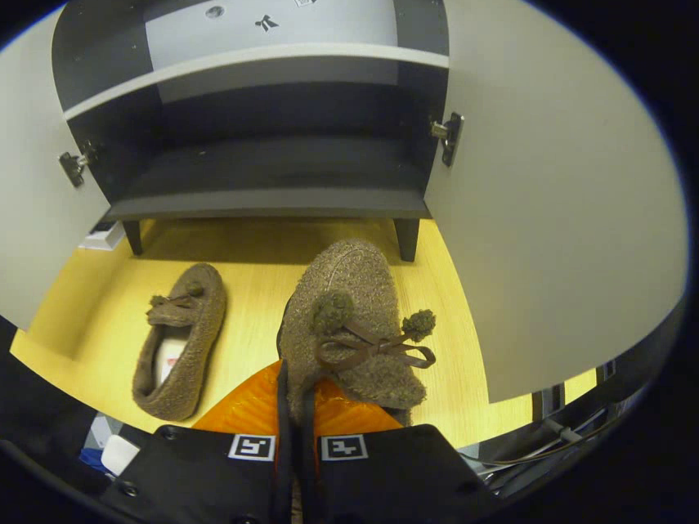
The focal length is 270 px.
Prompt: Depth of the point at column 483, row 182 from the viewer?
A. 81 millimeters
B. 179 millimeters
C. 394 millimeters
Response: B

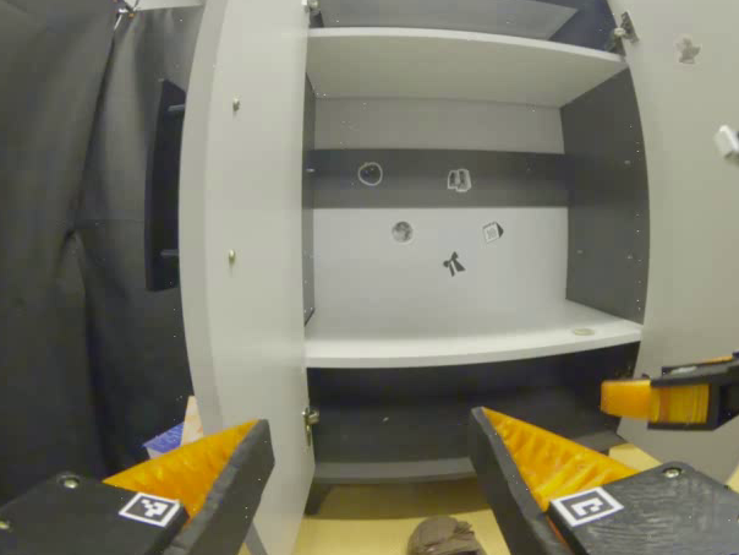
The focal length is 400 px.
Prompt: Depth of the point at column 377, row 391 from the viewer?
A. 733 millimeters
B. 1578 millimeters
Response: A

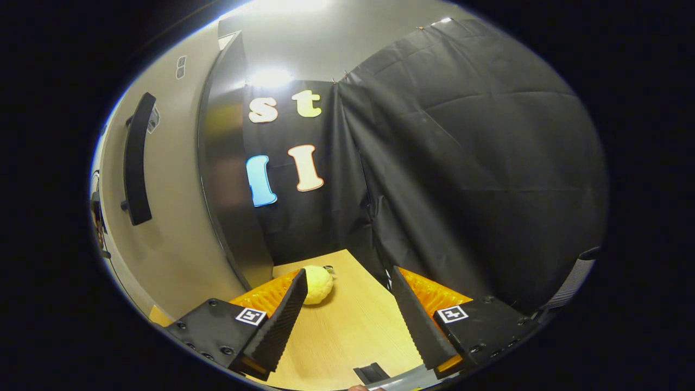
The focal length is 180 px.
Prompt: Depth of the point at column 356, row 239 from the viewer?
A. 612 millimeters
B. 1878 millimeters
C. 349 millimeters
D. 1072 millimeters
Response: D

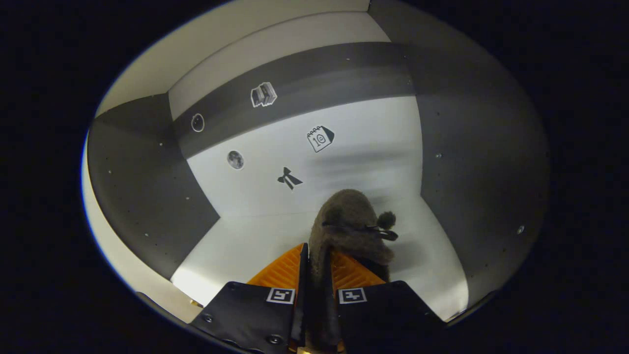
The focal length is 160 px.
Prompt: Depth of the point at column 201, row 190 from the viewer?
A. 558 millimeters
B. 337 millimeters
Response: B

